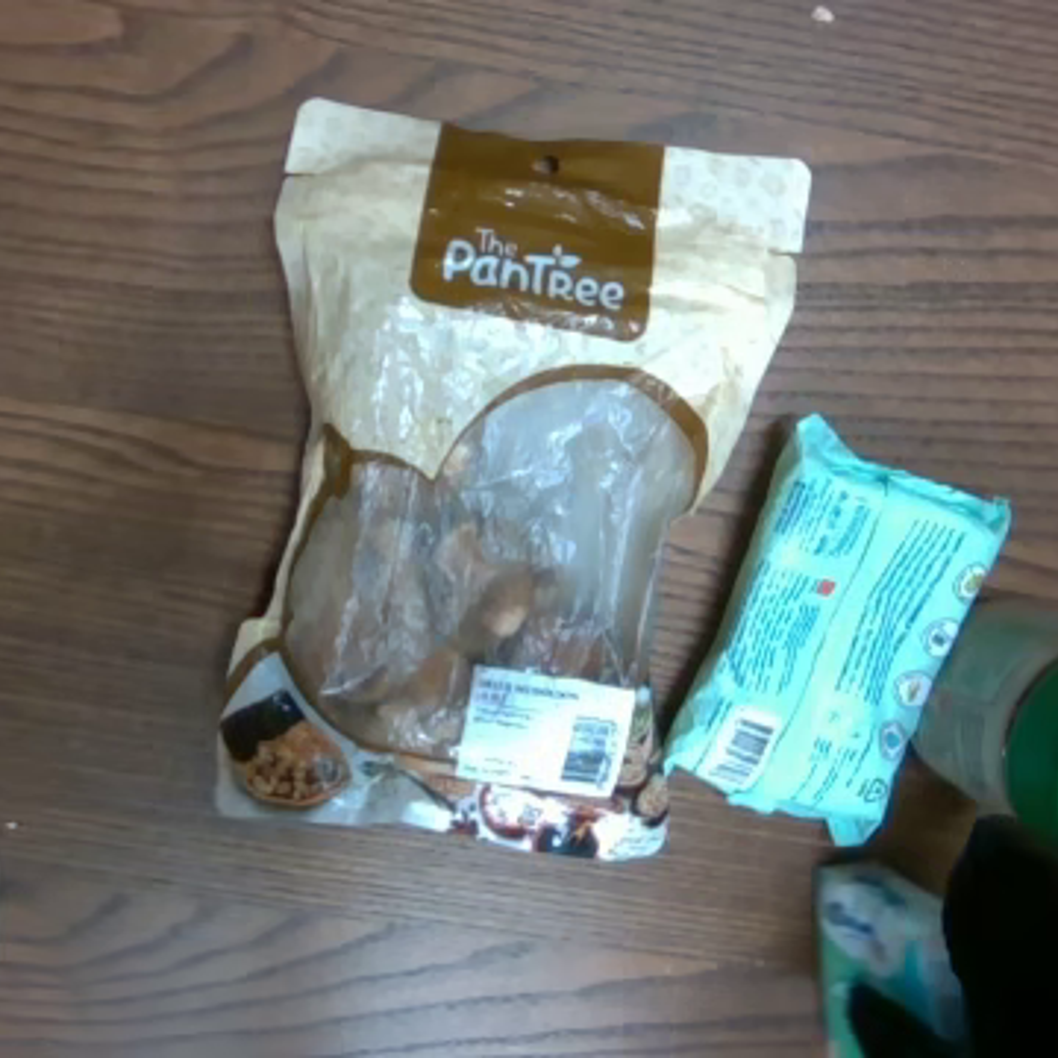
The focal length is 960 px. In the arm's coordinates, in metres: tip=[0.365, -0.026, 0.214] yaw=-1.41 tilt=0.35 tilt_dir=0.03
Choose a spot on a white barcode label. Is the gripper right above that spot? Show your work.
White barcode label: at (548, 724)
Going straight down, the gripper lands at: (403, 579)
Error right in the image ~ 0.043 m
Error up in the image ~ -0.043 m
Image right, in the arm's axes = (cos(yaw), sin(yaw)) = (cos(-1.41), sin(-1.41)) = (0.160, -0.987)
Image up, in the arm's axes = (-sin(yaw), cos(yaw)) = (0.987, 0.160)
Move = error right * image right + error up * image up = 0.043 * (0.160, -0.987) + (-0.043) * (0.987, 0.160) = (-0.036, -0.049) m
New position = tip + move = (0.365, -0.026) + (-0.036, -0.049) = (0.329, -0.075) m
Length of the move = sqrt((-0.036)**2 + (-0.049)**2) = 0.061 m
Lined up (within 0.02 m)? 0.061 >= 0.02, so no
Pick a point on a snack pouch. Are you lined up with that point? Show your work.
Snack pouch: at (542, 283)
Going straight down, the gripper lands at: (403, 579)
Error right in the image ~ 0.038 m
Error up in the image ~ 0.086 m
Image right, in the arm's axes = (cos(yaw), sin(yaw)) = (cos(-1.41), sin(-1.41)) = (0.160, -0.987)
Image up, in the arm's axes = (-sin(yaw), cos(yaw)) = (0.987, 0.160)
Move = error right * image right + error up * image up = 0.038 * (0.160, -0.987) + 0.086 * (0.987, 0.160) = (0.091, -0.024) m
New position = tip + move = (0.365, -0.026) + (0.091, -0.024) = (0.456, -0.050) m
Length of the move = sqrt(0.091**2 + (-0.024)**2) = 0.094 m
Lined up (within 0.02 m)? 0.094 >= 0.02, so no
